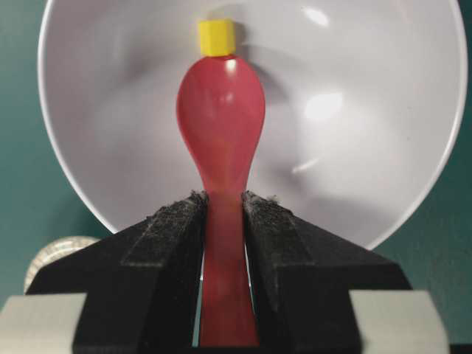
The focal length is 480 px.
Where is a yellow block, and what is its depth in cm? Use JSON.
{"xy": [217, 37], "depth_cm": 20.3}
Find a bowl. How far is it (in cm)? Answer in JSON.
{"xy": [383, 147], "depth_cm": 20.6}
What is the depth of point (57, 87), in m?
0.19
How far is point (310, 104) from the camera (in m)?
0.23
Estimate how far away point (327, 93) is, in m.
0.23
